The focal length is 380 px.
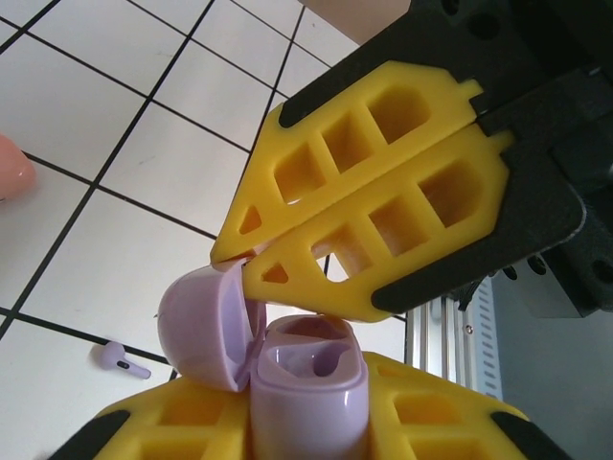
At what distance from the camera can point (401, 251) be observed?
0.083m

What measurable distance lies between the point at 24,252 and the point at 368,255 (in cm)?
24.5

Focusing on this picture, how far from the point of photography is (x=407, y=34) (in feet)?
0.245

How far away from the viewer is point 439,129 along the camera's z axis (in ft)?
0.232

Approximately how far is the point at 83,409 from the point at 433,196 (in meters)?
0.234

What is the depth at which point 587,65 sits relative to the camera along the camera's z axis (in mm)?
66

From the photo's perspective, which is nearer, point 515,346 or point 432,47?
point 432,47

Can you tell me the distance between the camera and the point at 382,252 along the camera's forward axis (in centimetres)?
7.4

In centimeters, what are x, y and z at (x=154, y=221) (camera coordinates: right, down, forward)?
(-11.3, -0.8, 28.5)

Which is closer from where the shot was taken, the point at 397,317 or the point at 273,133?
the point at 273,133

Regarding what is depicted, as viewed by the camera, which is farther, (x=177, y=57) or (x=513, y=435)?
(x=177, y=57)

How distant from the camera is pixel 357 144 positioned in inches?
3.16

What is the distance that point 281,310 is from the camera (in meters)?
0.307

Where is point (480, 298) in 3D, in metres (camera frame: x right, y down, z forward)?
(0.210, 0.079, 0.451)

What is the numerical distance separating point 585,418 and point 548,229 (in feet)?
1.632

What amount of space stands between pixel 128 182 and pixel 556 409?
0.500m

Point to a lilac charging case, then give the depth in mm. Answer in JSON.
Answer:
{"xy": [308, 383], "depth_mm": 58}

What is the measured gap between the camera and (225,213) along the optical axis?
32.0 cm
